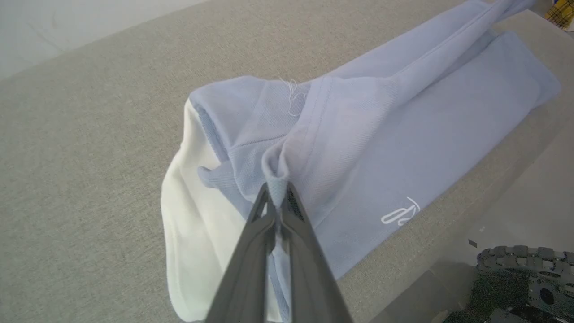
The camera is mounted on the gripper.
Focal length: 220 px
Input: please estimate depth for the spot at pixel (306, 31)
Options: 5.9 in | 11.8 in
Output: 11.8 in
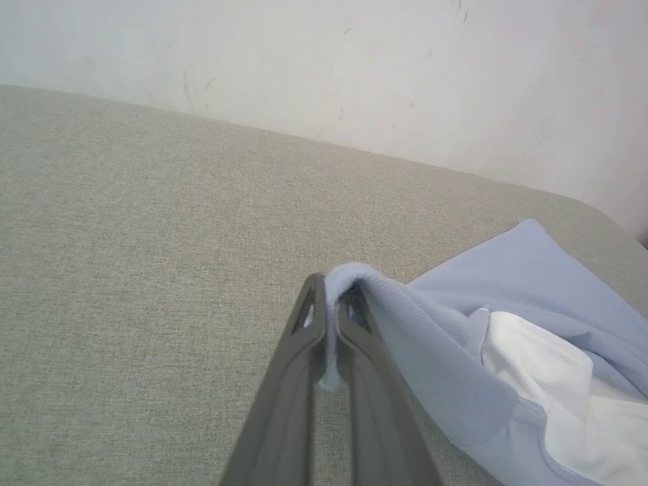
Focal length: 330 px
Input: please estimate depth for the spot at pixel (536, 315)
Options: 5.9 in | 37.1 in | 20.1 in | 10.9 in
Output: 10.9 in
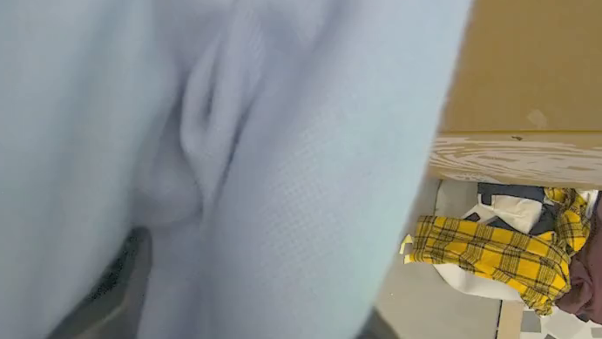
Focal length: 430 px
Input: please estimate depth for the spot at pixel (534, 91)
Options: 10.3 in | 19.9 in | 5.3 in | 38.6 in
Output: 19.9 in
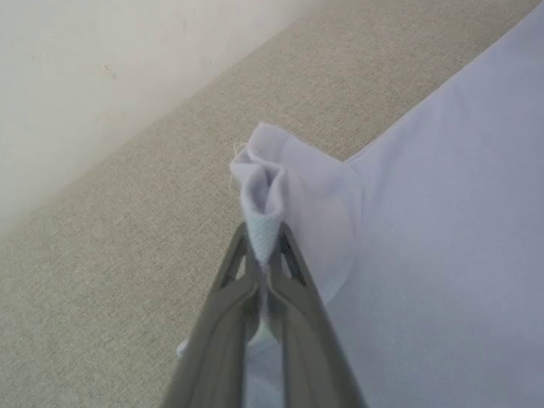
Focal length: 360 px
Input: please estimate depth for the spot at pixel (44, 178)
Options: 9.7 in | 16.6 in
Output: 16.6 in
